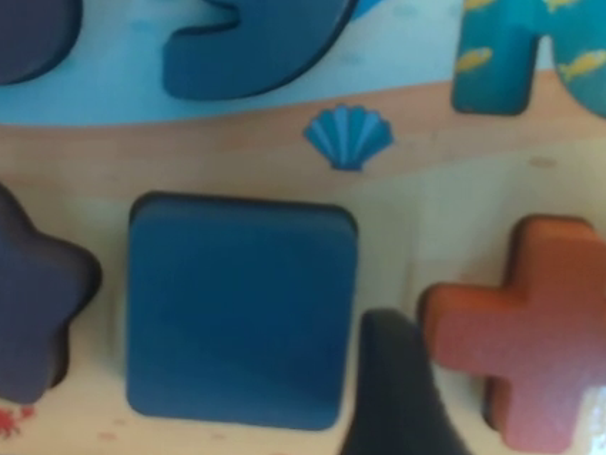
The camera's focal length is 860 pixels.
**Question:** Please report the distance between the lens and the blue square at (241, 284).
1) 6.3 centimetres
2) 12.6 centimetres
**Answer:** 2

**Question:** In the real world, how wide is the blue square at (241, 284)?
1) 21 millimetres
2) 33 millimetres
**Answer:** 2

